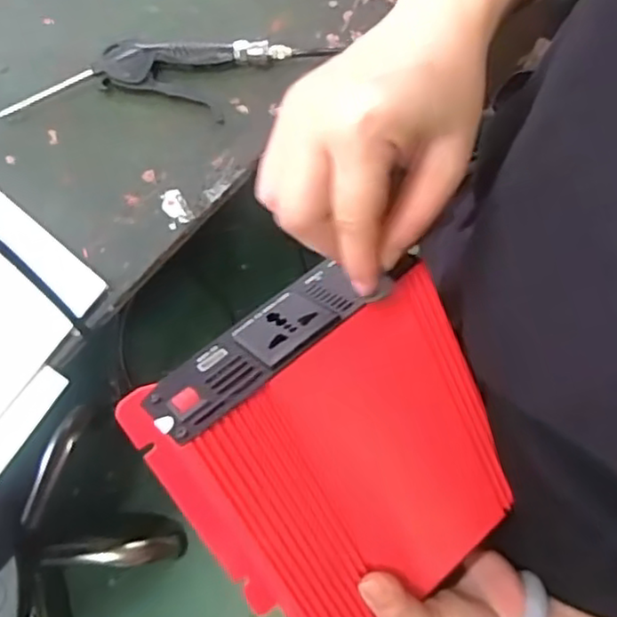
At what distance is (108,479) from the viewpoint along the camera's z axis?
1.282 m

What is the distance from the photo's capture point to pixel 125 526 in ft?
4.143

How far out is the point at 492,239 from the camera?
27.2cm

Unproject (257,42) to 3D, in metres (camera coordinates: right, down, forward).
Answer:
(-0.049, -0.257, 0.621)

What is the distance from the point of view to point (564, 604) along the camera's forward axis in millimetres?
407

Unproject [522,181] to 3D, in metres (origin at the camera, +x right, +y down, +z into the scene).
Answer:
(0.080, -0.049, 0.251)

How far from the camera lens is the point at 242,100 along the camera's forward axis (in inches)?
24.76

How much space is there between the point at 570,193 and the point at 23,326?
0.512m

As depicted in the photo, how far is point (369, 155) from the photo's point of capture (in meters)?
0.264

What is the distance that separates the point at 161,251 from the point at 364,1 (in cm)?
31.5

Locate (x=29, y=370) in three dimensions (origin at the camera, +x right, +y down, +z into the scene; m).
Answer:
(-0.238, 0.048, 0.597)

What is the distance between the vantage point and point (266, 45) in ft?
2.039

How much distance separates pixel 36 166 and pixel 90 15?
0.539 feet

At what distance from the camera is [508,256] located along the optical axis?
26.4 cm

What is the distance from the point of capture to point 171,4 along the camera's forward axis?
0.646 meters
